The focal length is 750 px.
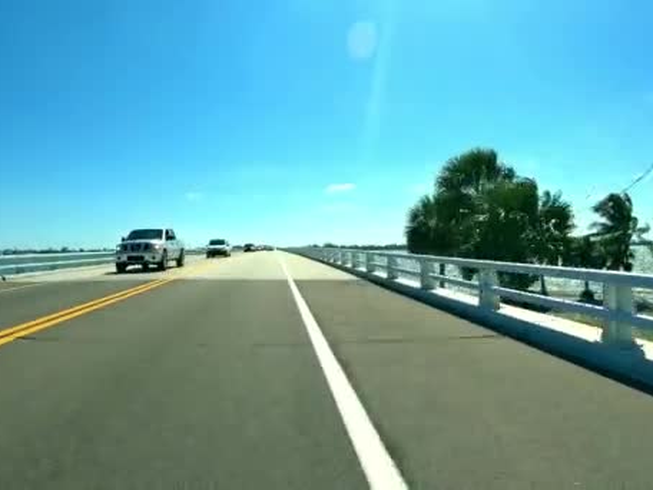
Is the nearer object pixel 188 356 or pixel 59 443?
pixel 59 443

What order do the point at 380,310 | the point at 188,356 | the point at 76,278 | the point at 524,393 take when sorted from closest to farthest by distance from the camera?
the point at 524,393 → the point at 188,356 → the point at 380,310 → the point at 76,278

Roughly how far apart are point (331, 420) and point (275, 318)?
8.31m

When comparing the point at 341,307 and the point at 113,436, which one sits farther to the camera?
the point at 341,307

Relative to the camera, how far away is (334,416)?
6.54 metres

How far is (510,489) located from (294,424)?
2.12 metres

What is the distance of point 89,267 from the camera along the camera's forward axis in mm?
42042

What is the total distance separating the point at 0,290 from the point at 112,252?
2458 cm

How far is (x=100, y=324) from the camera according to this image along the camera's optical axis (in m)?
13.4

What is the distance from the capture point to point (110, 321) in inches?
547

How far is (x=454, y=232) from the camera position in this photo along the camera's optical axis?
38.5 m

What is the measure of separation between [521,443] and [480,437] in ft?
1.05

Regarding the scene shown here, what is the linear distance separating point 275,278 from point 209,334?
58.8 feet

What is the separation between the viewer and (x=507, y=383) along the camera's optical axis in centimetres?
798

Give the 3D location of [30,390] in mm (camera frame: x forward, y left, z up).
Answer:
(7564, 2997, -1474)

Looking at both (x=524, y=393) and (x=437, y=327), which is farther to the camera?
(x=437, y=327)

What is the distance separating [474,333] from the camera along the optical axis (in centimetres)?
1233

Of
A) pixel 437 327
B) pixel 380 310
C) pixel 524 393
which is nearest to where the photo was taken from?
pixel 524 393

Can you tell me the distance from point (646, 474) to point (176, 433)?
3421 mm

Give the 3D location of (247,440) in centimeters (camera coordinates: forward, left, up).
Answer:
(574, 61, -150)

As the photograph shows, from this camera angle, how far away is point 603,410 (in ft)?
22.0

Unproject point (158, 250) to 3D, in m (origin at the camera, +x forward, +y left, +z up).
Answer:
(37.24, 8.37, -0.25)

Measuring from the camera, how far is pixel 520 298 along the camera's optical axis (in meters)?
12.7
